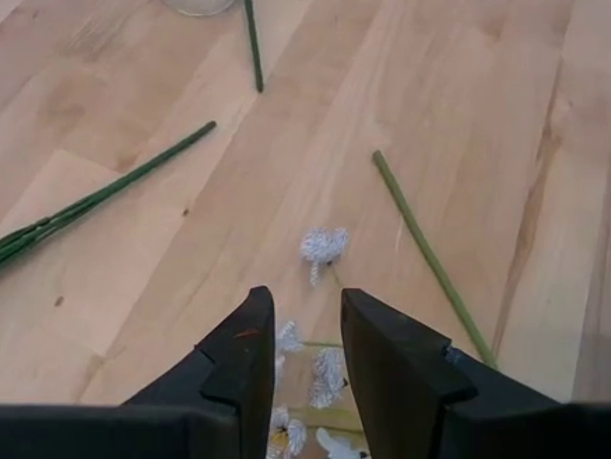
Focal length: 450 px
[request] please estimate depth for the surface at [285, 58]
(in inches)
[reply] Somewhere near 12.8 inches.
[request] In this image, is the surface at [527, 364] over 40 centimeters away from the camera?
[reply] Nope
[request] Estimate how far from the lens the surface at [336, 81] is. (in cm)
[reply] It's roughly 32.3 centimeters from the lens.
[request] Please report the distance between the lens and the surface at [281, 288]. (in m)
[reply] The camera is 0.257 meters from the surface at [281, 288].
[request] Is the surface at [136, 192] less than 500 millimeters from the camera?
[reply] Yep
